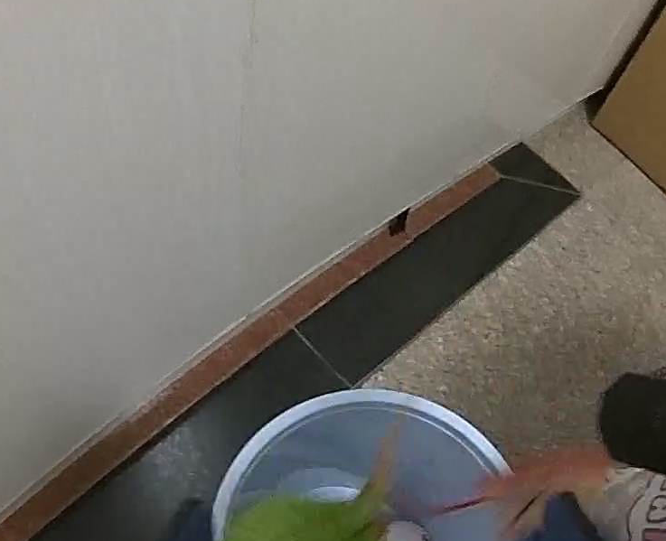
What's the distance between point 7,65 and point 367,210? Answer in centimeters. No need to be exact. 51 cm
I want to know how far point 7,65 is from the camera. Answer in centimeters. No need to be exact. 22 cm
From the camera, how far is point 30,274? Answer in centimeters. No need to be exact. 34 cm
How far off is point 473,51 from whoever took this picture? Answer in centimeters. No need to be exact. 55 cm
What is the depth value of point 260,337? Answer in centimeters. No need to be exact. 71 cm
